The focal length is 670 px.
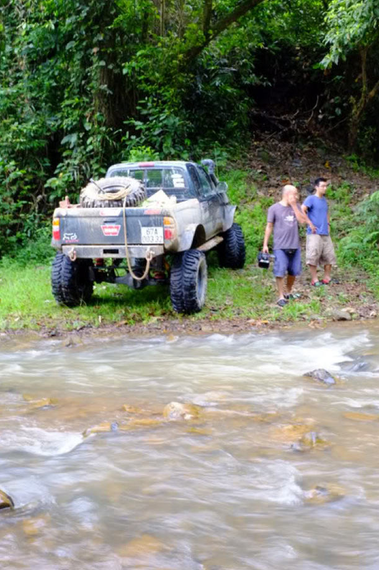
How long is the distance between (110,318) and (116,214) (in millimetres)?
1491

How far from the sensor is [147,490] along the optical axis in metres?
3.42

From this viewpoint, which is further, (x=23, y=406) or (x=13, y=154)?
(x=13, y=154)

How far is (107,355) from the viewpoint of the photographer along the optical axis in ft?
23.3

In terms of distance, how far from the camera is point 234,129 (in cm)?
1620

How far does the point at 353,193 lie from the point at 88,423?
11.3 meters

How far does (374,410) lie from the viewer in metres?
4.72

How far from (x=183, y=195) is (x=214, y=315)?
1.86 meters

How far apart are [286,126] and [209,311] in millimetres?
9922

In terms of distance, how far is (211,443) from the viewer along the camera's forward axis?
13.2 feet

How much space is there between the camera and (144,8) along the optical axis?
13261 mm

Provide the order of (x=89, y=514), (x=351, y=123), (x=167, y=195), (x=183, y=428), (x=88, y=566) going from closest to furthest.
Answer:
(x=88, y=566) < (x=89, y=514) < (x=183, y=428) < (x=167, y=195) < (x=351, y=123)

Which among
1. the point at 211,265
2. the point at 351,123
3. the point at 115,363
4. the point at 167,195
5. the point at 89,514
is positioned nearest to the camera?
the point at 89,514

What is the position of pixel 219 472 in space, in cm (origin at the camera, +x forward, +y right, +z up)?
(364, 16, -101)

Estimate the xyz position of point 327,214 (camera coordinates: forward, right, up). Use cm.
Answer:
(990, 206, 105)

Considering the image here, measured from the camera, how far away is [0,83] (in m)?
14.5

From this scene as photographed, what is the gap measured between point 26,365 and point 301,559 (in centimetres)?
438

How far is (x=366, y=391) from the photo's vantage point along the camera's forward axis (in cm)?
529

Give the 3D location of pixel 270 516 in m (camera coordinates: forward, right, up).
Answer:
(3.13, 0.37, -1.08)

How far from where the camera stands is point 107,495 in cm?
335

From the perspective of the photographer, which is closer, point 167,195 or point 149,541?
point 149,541

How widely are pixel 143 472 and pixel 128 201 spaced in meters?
5.22

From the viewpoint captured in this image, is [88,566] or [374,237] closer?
[88,566]
